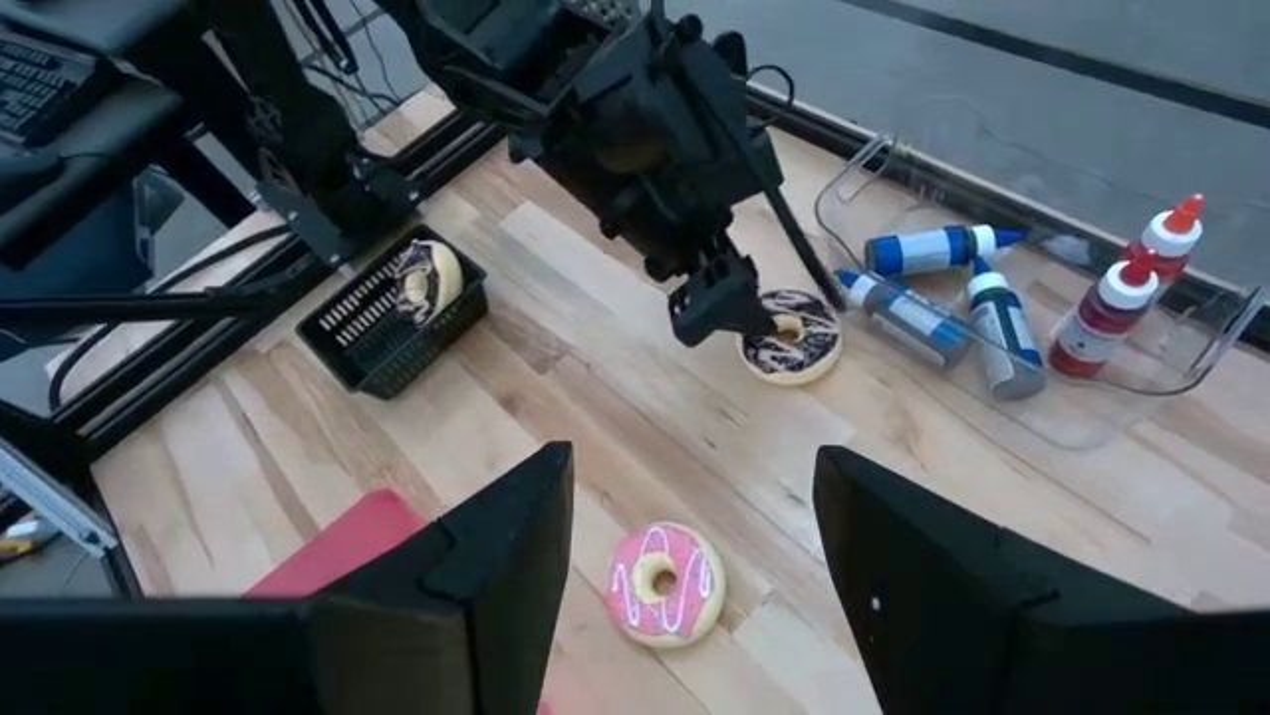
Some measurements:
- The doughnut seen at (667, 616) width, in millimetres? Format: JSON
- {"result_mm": 77}
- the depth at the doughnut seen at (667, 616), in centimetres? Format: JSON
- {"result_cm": 41.9}
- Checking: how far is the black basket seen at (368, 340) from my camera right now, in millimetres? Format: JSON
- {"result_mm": 626}
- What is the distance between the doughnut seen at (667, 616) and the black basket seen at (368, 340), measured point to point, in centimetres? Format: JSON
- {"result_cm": 39.6}
